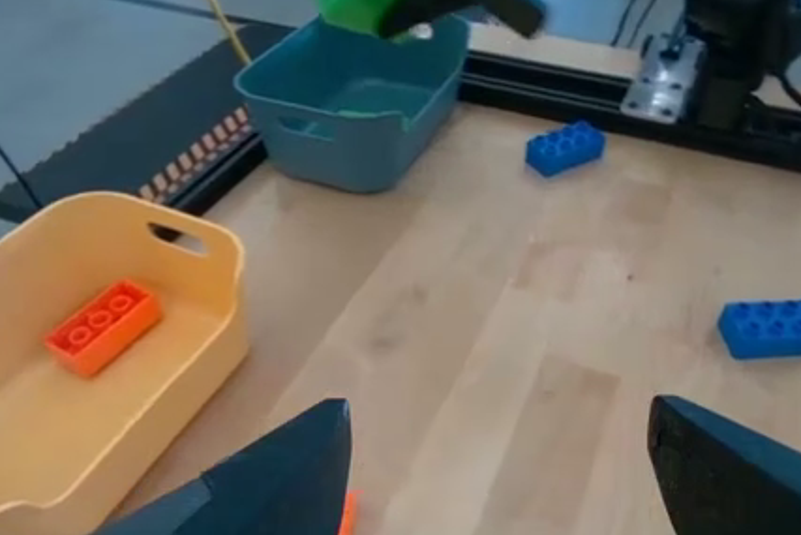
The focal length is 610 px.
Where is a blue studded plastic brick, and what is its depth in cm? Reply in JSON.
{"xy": [773, 329], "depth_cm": 37.7}
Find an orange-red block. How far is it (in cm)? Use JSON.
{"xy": [111, 321], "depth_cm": 38.3}
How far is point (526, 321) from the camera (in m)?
0.412
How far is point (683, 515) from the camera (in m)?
0.094
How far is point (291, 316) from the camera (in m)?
0.417
